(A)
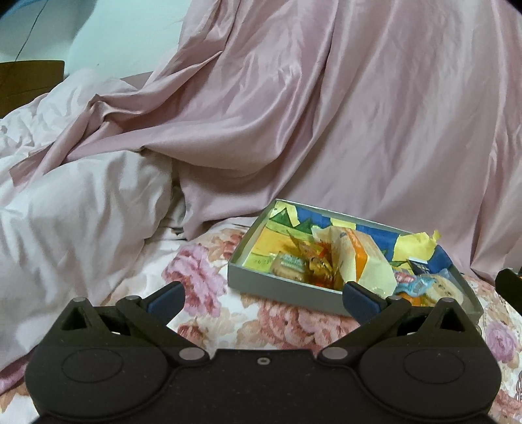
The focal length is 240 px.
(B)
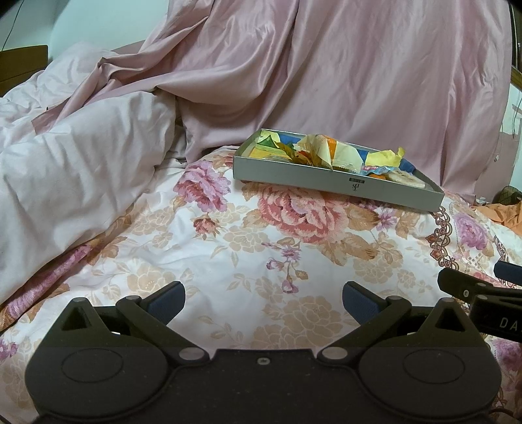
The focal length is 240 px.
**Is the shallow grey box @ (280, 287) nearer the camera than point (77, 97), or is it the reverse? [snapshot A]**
The shallow grey box @ (280, 287) sits closer.

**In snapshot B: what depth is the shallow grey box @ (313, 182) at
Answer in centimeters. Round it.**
About 35 cm from the camera.

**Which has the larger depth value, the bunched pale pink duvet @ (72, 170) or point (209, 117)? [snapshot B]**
Point (209, 117) is farther.

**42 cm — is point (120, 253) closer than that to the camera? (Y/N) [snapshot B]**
Y

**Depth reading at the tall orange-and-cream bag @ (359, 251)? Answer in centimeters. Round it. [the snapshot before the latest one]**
Depth: 24 cm.

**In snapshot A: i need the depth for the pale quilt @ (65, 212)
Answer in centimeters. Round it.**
20 cm from the camera.

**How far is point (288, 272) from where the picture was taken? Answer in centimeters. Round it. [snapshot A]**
Depth: 28 cm.

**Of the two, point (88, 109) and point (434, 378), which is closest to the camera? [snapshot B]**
Point (434, 378) sits closer.

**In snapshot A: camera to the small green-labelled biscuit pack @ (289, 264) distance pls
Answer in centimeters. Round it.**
Around 29 cm.

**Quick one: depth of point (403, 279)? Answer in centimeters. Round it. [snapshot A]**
Depth: 27 cm.

